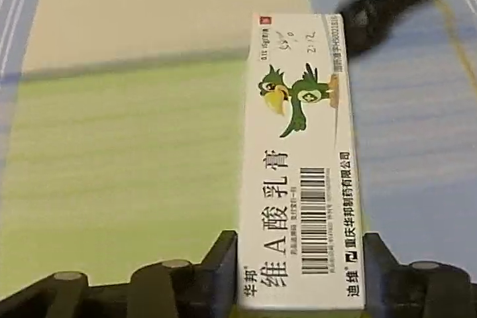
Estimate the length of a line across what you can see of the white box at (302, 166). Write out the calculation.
Actual size ≈ 3.7 cm
Endpoints: (242, 166), (356, 166)
Apparent size = 356 - 242 = 114 px
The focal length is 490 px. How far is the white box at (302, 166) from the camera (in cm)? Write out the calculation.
Depth = focal length × actual size / apparent size = 490 × 3.7 / 114 = 15.9 cm
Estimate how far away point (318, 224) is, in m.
0.146
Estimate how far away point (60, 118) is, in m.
0.197
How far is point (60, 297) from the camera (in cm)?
8.2
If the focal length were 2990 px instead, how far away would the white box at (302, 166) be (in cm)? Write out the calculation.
Depth = focal length × actual size / apparent size = 2990 × 3.7 / 114 = 97.0 cm
